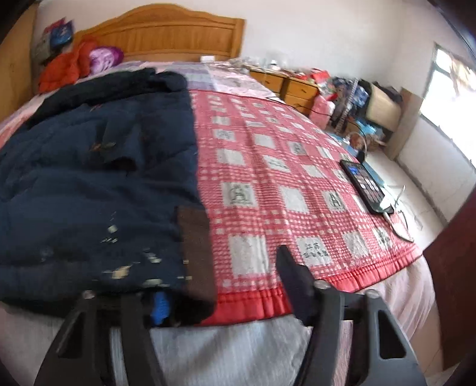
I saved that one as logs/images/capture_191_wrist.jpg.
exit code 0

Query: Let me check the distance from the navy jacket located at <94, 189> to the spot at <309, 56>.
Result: They're about 253.8 cm apart.
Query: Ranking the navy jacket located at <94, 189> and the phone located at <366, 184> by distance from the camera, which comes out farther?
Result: The phone, I'd say.
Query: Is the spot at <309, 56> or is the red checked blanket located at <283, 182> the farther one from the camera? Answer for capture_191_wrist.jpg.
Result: The more distant is the spot at <309, 56>.
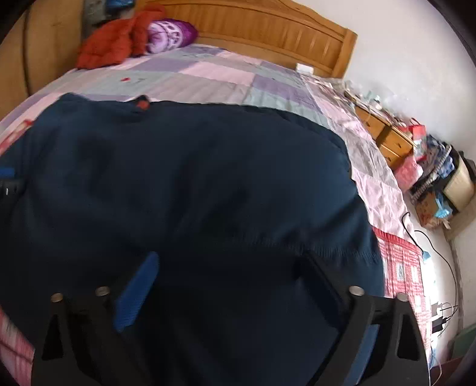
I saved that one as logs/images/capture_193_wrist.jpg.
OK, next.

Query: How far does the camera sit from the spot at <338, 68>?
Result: The spot at <338, 68> sits about 111.0 cm away.
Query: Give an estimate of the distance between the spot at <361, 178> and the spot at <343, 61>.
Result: It comes to 132.8 cm.
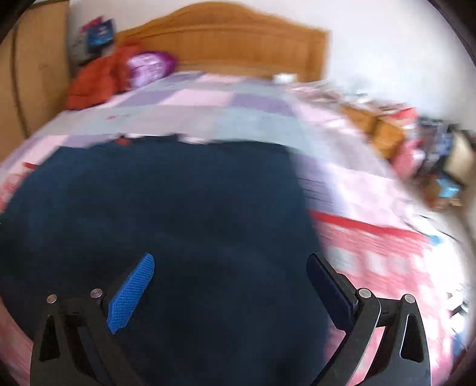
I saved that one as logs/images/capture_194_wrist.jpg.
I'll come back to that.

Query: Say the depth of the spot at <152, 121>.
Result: Roughly 55.5 cm.
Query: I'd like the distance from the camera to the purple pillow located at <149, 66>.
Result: Close to 99.3 cm.
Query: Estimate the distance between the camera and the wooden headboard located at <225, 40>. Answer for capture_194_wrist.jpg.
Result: Close to 114.7 cm.
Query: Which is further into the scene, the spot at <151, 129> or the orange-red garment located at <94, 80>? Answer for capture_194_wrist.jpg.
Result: The orange-red garment located at <94, 80> is the farther one.
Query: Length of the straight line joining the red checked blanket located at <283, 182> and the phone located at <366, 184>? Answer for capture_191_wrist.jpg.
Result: It comes to 22.2 cm.
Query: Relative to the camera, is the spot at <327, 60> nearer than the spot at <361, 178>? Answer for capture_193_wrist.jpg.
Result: no
